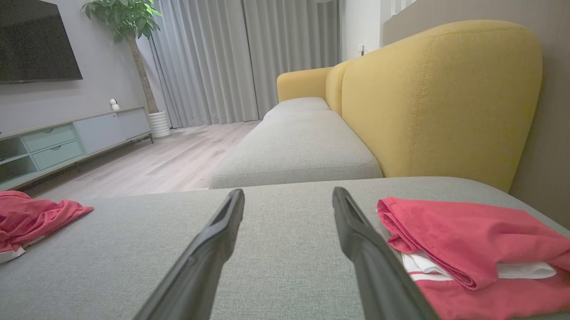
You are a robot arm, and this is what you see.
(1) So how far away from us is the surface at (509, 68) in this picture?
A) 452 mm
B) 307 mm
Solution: A)
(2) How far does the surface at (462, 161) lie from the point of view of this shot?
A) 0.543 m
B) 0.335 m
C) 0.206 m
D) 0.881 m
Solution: A)
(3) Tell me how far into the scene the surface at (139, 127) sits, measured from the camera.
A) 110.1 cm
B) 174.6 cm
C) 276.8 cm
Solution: C)
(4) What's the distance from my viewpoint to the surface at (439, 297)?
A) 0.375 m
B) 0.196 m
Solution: B)
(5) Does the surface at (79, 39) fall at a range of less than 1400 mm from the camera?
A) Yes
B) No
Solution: B)
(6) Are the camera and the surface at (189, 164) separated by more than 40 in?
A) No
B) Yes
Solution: B)
